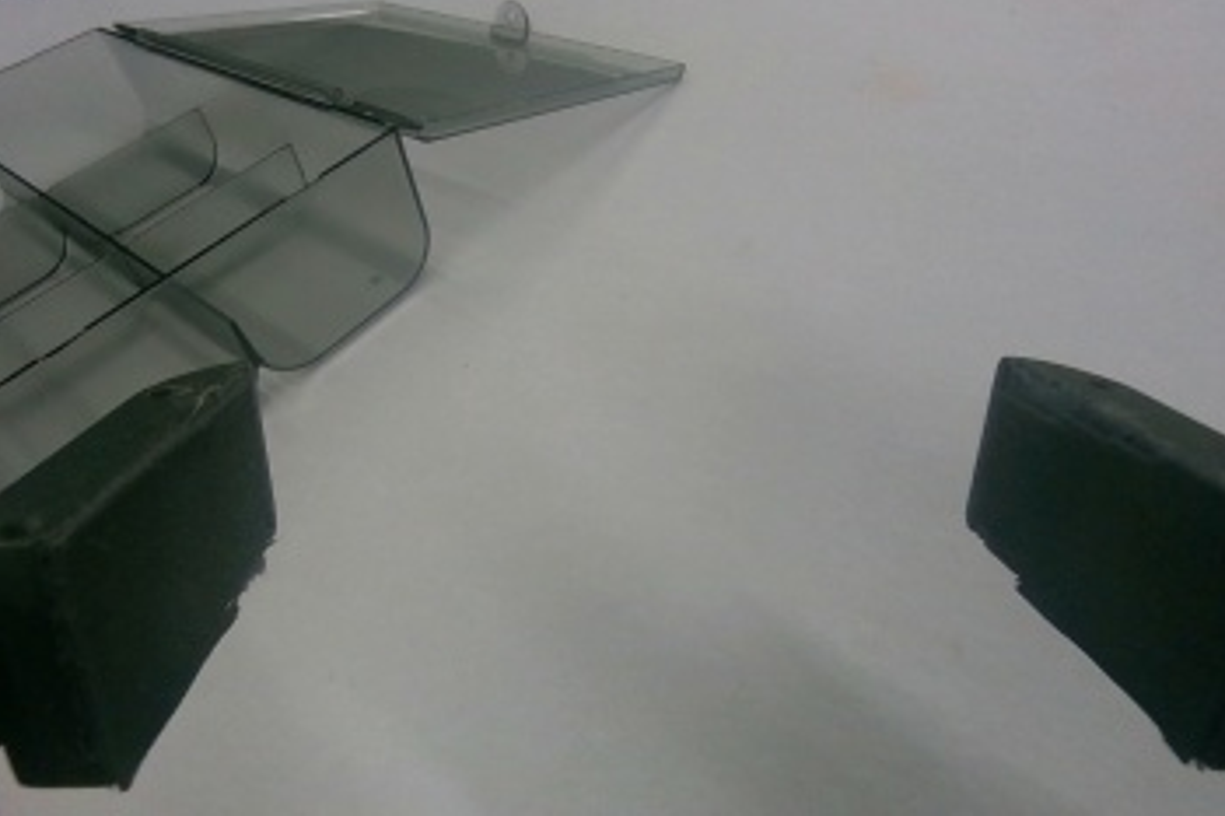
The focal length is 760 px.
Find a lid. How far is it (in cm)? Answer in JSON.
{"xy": [439, 75], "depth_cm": 31.0}
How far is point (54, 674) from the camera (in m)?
0.06
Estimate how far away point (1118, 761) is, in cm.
11.3
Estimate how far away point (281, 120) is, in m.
0.23
